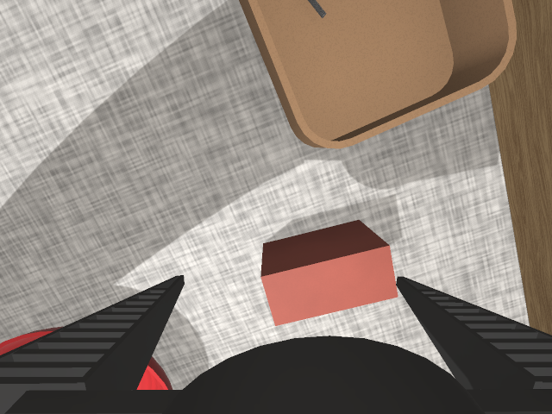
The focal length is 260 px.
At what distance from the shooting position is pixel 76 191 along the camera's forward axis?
20.8 cm

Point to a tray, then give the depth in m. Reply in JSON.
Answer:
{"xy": [376, 59], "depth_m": 0.188}

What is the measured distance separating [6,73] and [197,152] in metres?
0.14

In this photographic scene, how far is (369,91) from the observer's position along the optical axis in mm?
193

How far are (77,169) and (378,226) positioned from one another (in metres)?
0.24

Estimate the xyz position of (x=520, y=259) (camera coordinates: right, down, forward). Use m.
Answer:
(1.060, 0.226, 1.139)

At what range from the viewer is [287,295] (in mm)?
168

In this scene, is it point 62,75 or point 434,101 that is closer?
point 434,101

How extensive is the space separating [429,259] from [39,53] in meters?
0.34

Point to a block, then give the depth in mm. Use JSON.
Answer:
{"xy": [326, 272], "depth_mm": 165}

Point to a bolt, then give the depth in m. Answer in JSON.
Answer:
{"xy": [317, 8], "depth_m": 0.174}

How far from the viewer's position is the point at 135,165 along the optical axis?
0.670ft

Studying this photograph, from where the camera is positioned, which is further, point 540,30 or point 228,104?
point 540,30

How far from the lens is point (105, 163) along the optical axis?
20.3 centimetres

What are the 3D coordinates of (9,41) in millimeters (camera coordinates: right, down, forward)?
(-185, -115, 183)

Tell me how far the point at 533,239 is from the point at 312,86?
1.43 meters

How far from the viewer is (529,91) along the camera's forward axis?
0.98 m

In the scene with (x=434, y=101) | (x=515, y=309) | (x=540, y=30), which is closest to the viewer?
(x=434, y=101)

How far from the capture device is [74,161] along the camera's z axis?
0.665 feet

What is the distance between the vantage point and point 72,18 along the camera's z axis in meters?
0.18
